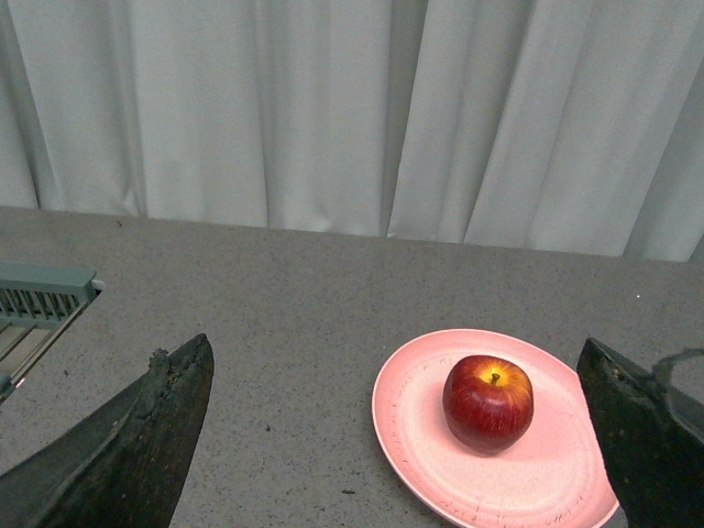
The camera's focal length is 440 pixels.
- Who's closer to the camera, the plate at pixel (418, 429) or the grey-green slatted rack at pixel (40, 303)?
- The plate is closest.
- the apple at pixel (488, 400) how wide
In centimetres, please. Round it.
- Looks like 7 cm.
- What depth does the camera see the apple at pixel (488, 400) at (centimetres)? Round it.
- Close to 36 cm.
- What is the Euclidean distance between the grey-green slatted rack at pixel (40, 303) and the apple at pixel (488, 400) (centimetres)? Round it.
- 60 cm or so.
